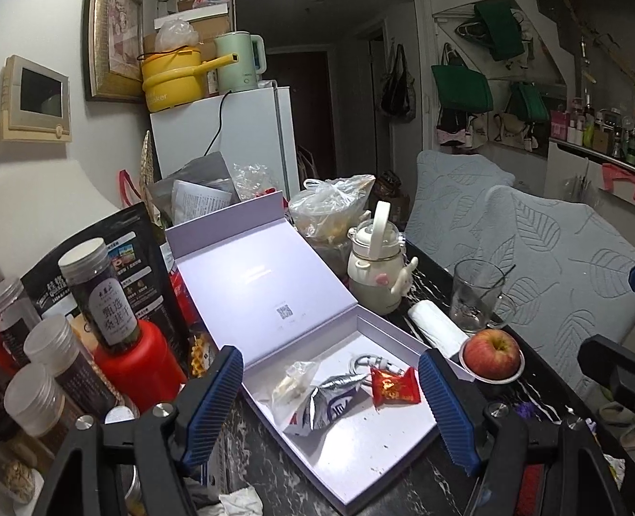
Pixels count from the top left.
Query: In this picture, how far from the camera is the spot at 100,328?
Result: 23.6 cm
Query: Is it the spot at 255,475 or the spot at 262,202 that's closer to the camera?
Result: the spot at 255,475
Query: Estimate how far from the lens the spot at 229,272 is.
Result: 45.3 cm
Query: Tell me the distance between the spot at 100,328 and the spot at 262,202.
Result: 35.0 cm
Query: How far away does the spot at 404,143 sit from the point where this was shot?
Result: 225.0 cm
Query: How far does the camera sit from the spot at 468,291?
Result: 39.6 cm
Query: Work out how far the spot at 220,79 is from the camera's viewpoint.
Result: 88.6 cm
